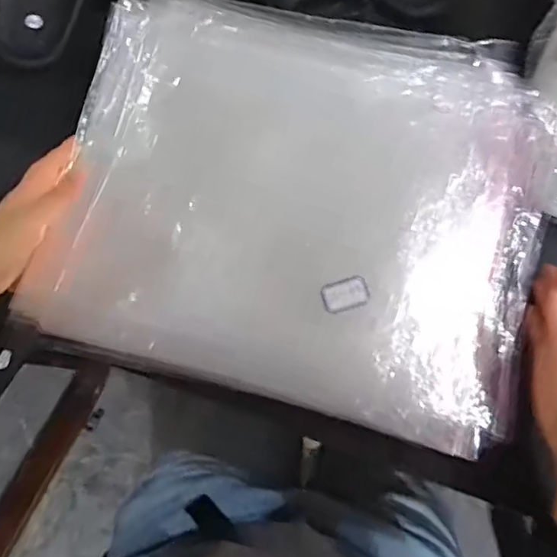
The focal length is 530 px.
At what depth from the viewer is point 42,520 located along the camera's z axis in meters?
1.193

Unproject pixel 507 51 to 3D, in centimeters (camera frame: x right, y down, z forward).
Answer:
(22.4, -22.2, 48.6)

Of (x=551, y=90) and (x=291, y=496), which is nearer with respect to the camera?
(x=551, y=90)

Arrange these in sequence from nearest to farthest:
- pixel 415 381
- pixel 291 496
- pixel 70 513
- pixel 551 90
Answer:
pixel 415 381
pixel 551 90
pixel 291 496
pixel 70 513

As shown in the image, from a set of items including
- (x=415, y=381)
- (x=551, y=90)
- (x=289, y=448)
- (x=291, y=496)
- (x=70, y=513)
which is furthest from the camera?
(x=70, y=513)

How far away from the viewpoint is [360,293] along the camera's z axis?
0.444 metres

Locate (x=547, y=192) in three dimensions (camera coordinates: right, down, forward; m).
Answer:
(0.238, -0.078, 0.453)

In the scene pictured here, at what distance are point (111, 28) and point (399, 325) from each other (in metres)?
0.381

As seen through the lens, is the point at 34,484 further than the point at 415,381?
Yes

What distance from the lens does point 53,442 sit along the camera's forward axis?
122.8cm

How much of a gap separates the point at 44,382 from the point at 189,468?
765 mm

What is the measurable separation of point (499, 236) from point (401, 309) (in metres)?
0.112

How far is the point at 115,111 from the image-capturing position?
1.603 feet

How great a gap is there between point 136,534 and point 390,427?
32.8cm

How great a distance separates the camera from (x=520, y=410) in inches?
16.68

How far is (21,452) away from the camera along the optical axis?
1239 millimetres

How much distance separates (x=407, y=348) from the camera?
0.431m

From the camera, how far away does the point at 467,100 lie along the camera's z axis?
1.505 feet

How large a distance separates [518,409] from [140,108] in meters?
0.415

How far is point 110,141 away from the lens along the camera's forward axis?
0.486 meters

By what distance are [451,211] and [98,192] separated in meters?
0.312

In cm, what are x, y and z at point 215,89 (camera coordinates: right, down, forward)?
(-5.8, -17.9, 48.8)

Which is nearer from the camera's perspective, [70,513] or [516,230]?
[516,230]
